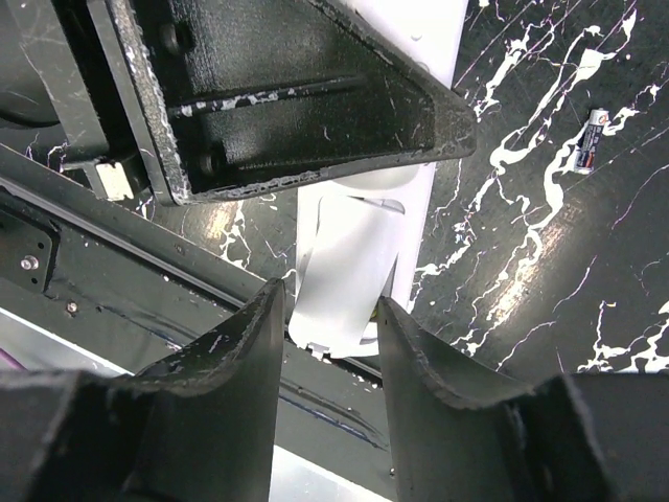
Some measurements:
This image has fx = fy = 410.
Please give distance of point (499, 89) from point (213, 146). Measure in inches. Format: JSON
Answer: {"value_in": 9.3}
Between point (329, 221) and point (499, 89), how much farther out is the latter in inches? Format: JSON
Answer: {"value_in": 5.7}
Camera distance of point (213, 146) in inches? Format: JSON
Answer: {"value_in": 4.4}
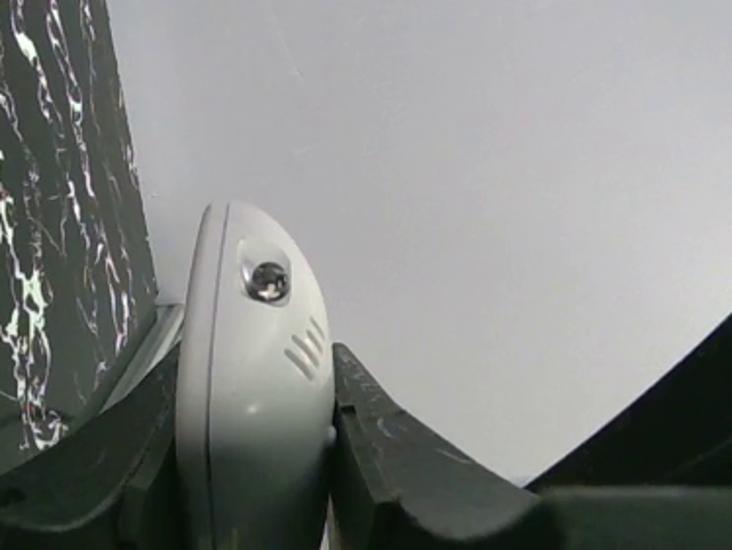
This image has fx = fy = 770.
Please give distance of point (441, 253) from point (376, 500). Measure in inches. Format: JSON
Answer: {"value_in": 27.0}
Between point (200, 509) and point (507, 20), how much farther out is the latter in inches? Format: JSON
Answer: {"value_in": 23.4}
Camera distance of point (441, 253) in inches? Format: JSON
Answer: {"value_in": 29.7}
